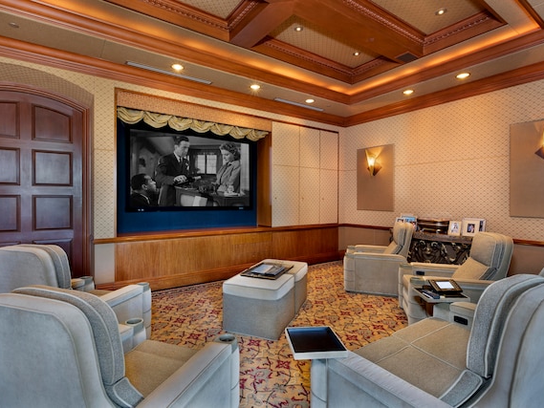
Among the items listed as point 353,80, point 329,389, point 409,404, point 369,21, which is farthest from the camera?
point 353,80

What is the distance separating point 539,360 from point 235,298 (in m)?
2.29

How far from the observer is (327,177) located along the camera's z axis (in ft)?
21.1

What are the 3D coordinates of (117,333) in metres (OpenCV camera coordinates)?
(-0.56, 0.47, 1.10)

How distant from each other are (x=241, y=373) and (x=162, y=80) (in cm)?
385

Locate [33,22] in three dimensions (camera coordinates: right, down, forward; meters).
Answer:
(-2.30, -1.76, 2.90)

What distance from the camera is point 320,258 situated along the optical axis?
6.29m

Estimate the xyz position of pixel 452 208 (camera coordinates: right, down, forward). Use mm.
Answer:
(2844, 74, 4873)

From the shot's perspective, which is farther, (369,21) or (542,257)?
(542,257)

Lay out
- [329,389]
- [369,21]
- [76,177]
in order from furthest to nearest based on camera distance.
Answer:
1. [76,177]
2. [369,21]
3. [329,389]

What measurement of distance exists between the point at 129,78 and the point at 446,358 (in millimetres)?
4503

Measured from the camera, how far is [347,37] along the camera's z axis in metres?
3.63

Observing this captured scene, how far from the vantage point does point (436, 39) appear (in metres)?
3.99

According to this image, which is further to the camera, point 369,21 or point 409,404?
point 369,21

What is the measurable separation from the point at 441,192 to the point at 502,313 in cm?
419

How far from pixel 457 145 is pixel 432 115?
0.69 meters

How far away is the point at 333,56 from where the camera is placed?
4.55 m

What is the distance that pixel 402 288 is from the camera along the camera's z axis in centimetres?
363

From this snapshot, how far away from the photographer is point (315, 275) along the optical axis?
17.4 feet

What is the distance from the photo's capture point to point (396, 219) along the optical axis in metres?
5.41

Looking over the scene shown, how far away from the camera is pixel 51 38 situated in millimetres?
3214

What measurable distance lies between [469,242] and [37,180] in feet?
18.7
